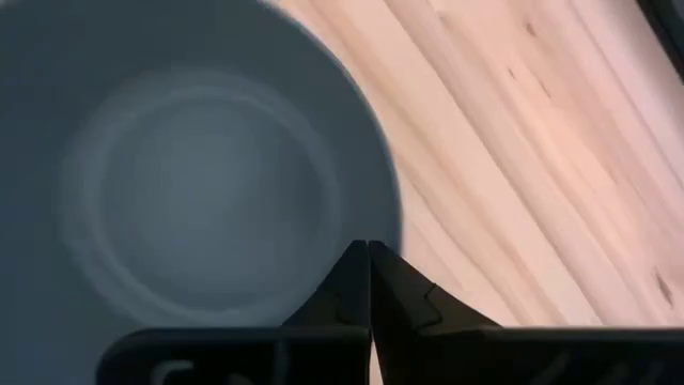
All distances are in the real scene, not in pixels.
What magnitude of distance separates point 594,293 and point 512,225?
8.6 cm

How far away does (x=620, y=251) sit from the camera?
0.839ft

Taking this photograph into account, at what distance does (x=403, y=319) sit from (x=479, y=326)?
0.047ft

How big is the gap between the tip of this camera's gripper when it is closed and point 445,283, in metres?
0.166

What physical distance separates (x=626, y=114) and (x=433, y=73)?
14.1 centimetres

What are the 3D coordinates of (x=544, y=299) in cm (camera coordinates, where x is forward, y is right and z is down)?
(25.9, 15.3, 7.9)

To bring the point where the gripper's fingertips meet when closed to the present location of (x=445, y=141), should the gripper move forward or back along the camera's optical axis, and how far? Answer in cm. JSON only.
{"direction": "forward", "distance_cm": 13.1}

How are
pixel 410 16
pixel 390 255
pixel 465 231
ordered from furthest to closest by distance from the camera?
1. pixel 465 231
2. pixel 410 16
3. pixel 390 255

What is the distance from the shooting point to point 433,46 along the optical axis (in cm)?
23.2

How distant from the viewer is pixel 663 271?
25.9 centimetres

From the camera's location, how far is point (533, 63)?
23.5 cm

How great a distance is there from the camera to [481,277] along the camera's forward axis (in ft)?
0.834

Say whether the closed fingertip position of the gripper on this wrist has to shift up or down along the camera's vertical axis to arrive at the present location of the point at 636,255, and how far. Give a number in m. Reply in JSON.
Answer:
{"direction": "down", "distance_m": 0.027}

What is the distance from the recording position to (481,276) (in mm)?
254

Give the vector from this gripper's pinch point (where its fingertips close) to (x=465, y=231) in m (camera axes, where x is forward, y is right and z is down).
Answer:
(0.140, 0.079, 0.008)

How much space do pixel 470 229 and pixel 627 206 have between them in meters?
0.117

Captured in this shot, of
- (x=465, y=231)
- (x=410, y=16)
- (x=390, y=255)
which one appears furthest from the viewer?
(x=465, y=231)

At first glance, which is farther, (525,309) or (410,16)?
(525,309)

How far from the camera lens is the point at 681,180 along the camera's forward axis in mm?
250

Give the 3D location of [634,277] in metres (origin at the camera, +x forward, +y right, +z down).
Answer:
(0.259, 0.221, 0.062)

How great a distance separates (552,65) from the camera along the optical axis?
0.236m

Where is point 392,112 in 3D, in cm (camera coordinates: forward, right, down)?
(23.7, 3.6, -5.6)

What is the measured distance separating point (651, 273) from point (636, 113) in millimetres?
120

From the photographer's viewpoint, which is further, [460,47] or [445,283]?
[445,283]

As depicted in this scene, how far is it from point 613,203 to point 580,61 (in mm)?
105

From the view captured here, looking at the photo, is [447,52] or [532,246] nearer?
[447,52]

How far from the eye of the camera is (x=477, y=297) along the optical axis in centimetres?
25.6
